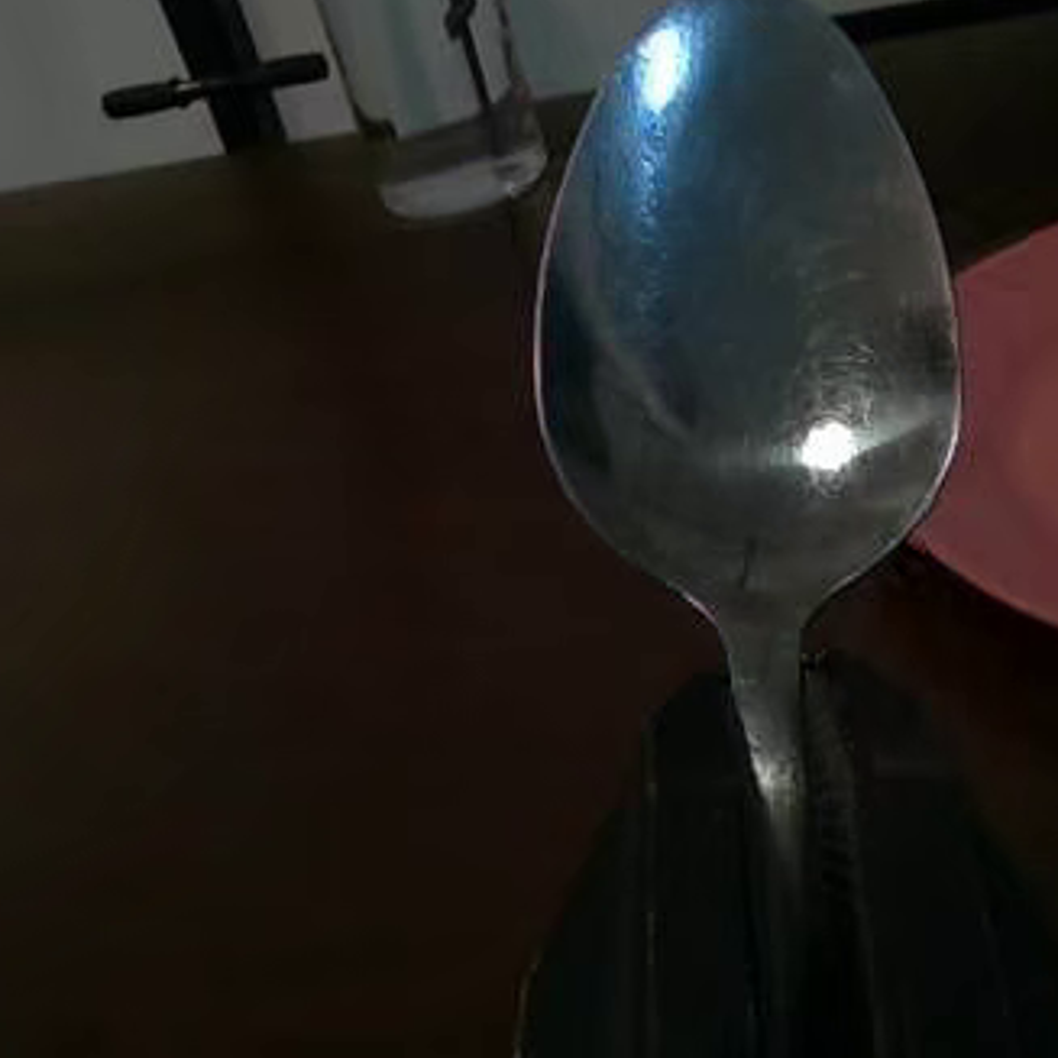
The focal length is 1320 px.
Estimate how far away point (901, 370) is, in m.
0.121
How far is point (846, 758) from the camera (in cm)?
8.6
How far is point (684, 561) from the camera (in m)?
0.115
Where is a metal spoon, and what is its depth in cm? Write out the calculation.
Position in the image: (749, 305)
Edges: (535, 393), (959, 393)
Apparent span = 959 - 535 = 424 px
Physical span ≈ 3.9 cm
Depth = focal length × physical span / apparent span = 1320 × 3.9 / 424 = 12.1 cm
